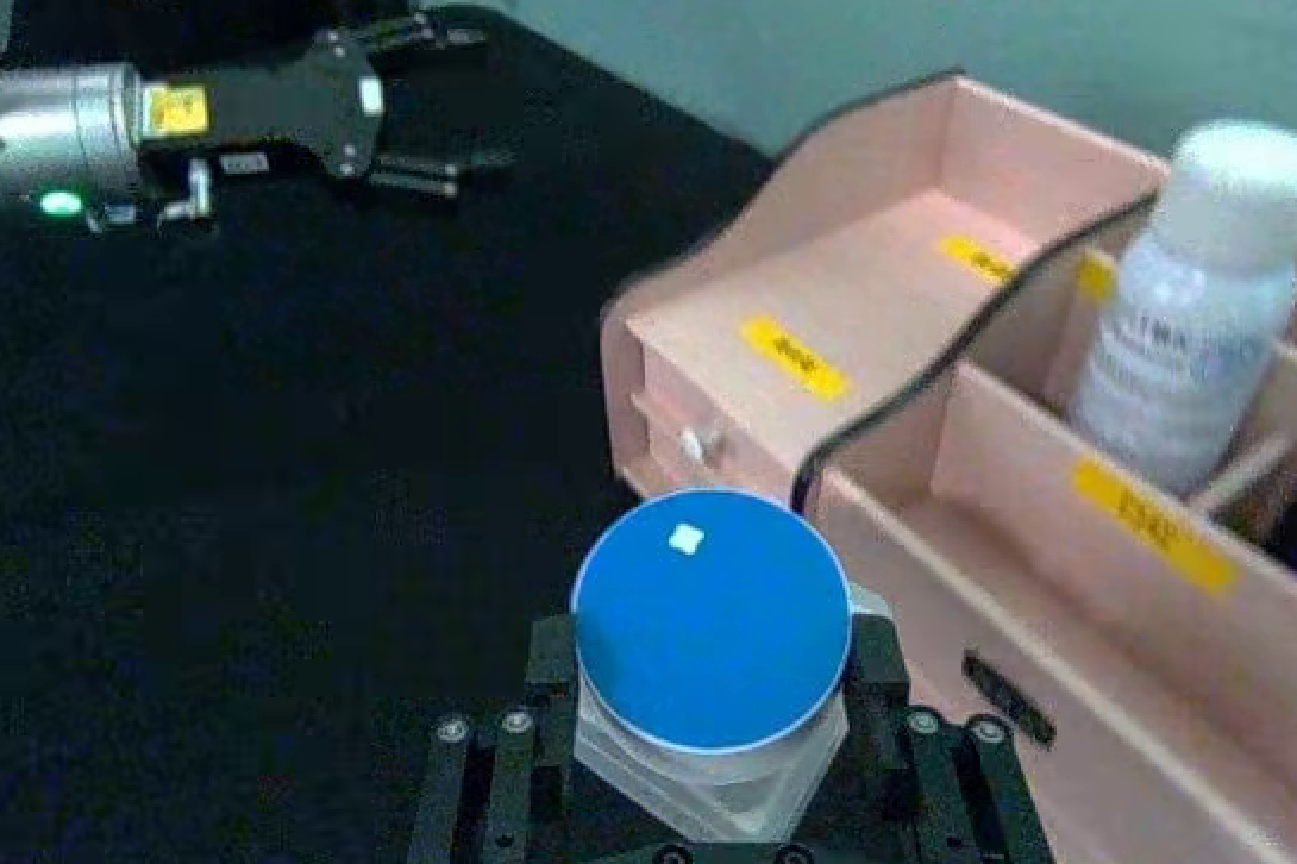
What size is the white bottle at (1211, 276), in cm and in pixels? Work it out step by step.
True size ≈ 9.9 cm
Edges: (1126, 463), (1279, 130)
Size in the image = √((1279 − 1126)² + (463 − 130)²) = 366 px
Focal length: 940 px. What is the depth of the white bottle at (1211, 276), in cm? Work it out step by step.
Distance = focal length × true size / size in the image = 940 × 9.9 / 366 = 25.4 cm
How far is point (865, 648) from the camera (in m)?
0.149
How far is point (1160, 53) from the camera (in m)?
0.406
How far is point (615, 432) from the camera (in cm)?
39.3
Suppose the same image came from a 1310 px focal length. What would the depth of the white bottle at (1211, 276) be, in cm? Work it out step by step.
Distance = focal length × true size / size in the image = 1310 × 9.9 / 366 = 35.4 cm
